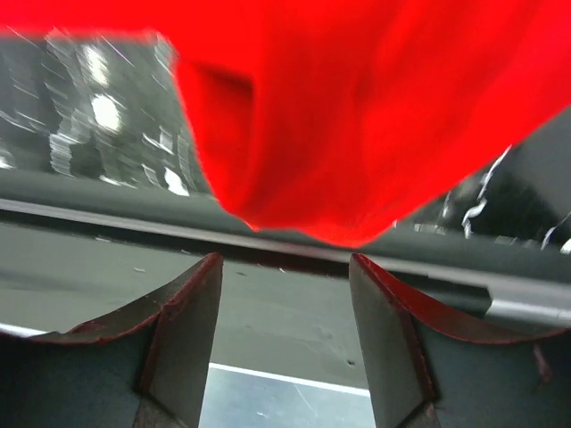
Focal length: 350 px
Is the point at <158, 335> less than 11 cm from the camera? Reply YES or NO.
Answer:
YES.
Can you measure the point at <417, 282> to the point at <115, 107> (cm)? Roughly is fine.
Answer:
I'd say 18 cm.
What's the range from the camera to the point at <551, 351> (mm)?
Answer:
About 41 mm.
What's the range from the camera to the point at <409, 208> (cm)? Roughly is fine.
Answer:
The depth is 16 cm.
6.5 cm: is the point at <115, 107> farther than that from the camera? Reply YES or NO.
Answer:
YES.
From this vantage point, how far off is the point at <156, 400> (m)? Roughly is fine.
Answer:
Estimated at 0.08 m.
